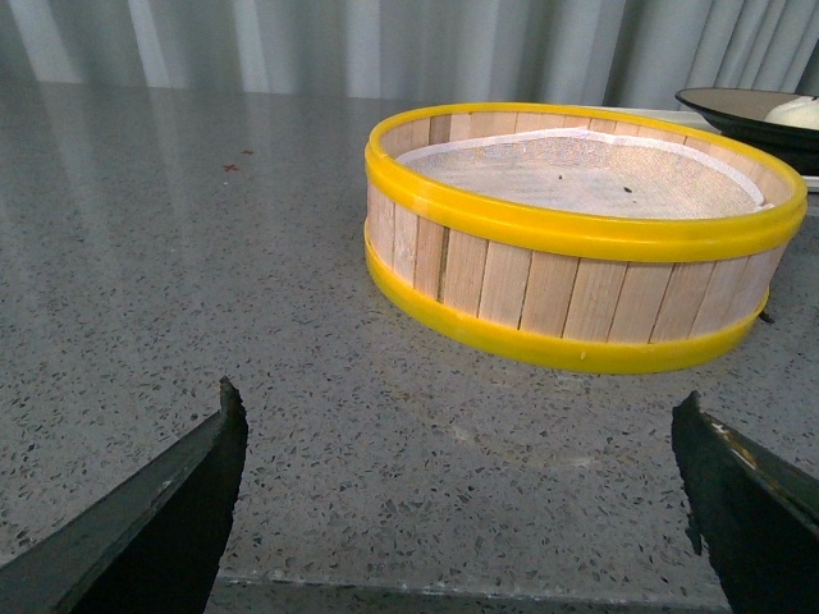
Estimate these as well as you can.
The axial distance from the jaws to the yellow-rimmed steamer basket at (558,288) is 3.9 inches.
The left/right gap between the gripper fingers and the yellow-rimmed steamer basket measures 1.9 inches right.
